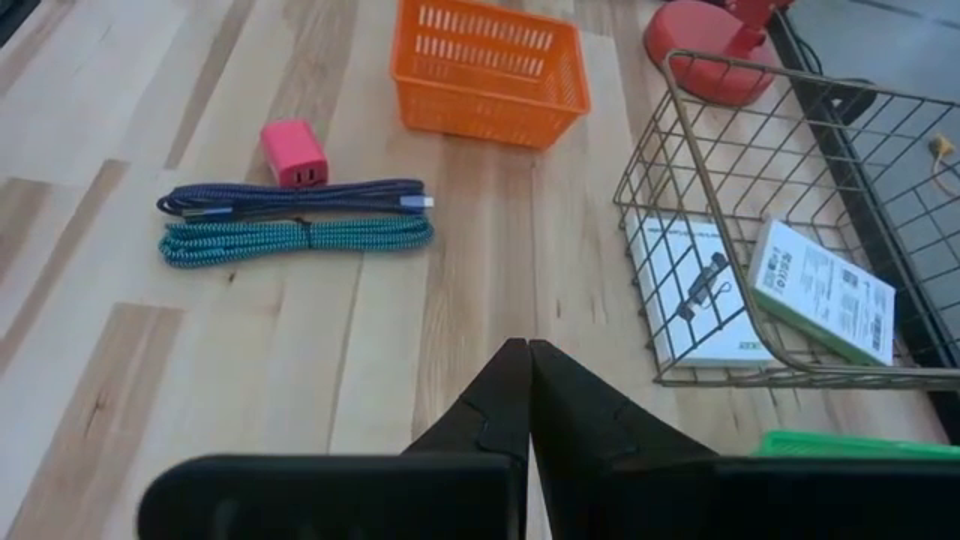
Is the pink plug block at pixel <288, 141> neither left of the centre nor in the exact middle of the photo?
A: no
B: yes
Answer: A
Cutting the print down the middle and keeping only the left piece, would you still have most of the white box at pixel <815, 290>?
A: no
B: yes
Answer: A
